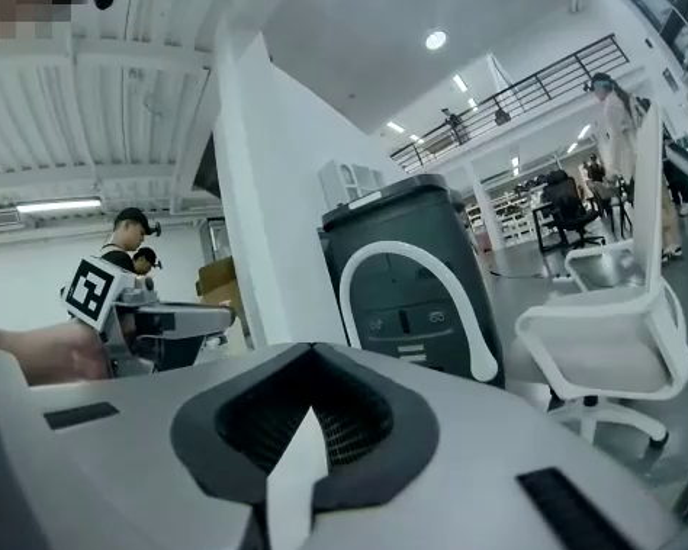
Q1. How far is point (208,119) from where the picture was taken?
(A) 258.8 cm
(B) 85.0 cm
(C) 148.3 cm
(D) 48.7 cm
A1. C

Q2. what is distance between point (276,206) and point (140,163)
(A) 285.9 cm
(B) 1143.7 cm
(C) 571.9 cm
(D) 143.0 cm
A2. A

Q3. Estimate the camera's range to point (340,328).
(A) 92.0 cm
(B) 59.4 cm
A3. A

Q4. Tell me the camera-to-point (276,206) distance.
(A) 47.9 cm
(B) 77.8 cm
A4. B

